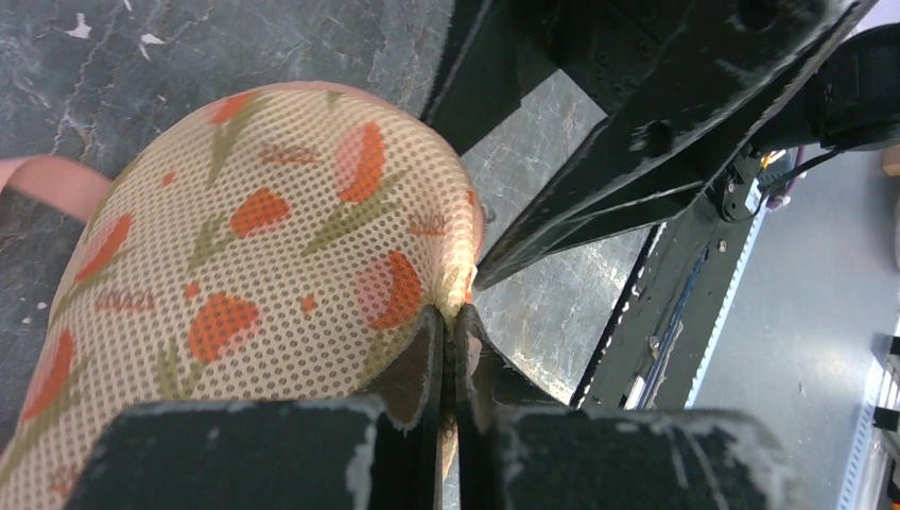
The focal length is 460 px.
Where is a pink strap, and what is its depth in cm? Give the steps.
Pixel: (57, 181)
Opposite edges: (44, 202), (61, 157)
Size in the image = sqrt((61 - 44)**2 + (202 - 157)**2) = 48 px
Actual size ~ 2.0 cm
Depth = focal length * actual size / size in the image = 460 * 2.0 / 48 = 19.2 cm
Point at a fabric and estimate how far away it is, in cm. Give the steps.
Pixel: (282, 228)
Opposite edges: (47, 340), (466, 176)
Size in the image = sqrt((466 - 47)**2 + (340 - 176)**2) = 450 px
Actual size ~ 14.9 cm
Depth = focal length * actual size / size in the image = 460 * 14.9 / 450 = 15.2 cm
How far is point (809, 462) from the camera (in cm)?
52.1
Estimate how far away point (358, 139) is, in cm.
15.9
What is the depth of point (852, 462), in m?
0.58
